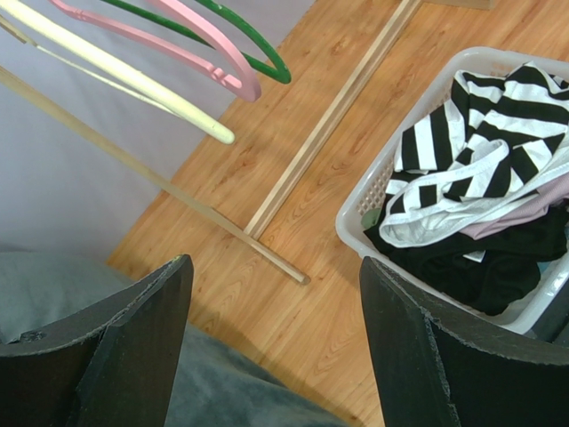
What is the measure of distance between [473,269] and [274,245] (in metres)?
0.35

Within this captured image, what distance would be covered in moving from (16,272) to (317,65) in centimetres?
66.9

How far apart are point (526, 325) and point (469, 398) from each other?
0.41m

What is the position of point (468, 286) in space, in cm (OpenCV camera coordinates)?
(20.7, 8.2, 43.3)

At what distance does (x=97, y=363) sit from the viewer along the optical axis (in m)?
0.07

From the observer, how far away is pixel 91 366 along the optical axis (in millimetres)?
67

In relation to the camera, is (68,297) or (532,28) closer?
(68,297)

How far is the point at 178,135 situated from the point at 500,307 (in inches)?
27.10

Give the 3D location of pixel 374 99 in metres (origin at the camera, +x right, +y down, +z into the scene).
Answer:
(0.169, -0.215, 0.726)

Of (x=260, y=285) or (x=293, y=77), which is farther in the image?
(x=293, y=77)

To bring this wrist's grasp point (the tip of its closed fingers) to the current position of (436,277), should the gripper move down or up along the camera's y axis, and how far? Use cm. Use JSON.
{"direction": "down", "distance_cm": 5.6}

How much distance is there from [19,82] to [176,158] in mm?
543

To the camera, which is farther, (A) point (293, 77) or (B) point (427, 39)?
(A) point (293, 77)

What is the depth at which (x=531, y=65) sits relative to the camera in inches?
17.07

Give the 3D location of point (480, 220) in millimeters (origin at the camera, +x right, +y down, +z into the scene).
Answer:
(221, 8, 435)

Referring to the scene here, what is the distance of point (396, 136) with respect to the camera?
55.1 cm

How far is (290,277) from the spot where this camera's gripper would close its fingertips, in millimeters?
516

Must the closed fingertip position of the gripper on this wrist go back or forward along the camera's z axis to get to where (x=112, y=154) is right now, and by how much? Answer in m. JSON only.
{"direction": "forward", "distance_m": 0.289}

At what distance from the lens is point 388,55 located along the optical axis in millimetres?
752

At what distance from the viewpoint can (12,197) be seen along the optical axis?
673 millimetres

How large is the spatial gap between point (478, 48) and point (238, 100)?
1.672ft

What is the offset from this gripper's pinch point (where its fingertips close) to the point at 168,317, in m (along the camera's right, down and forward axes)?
(-0.031, 0.011, -0.037)

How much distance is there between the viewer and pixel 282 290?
0.65 m

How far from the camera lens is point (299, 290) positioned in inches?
25.21

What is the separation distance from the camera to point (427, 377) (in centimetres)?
8.1

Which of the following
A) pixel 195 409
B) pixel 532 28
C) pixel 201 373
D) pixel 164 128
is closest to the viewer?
pixel 195 409

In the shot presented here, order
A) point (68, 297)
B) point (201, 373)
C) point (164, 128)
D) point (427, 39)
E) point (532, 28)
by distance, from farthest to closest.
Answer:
point (164, 128) > point (427, 39) > point (532, 28) > point (68, 297) > point (201, 373)
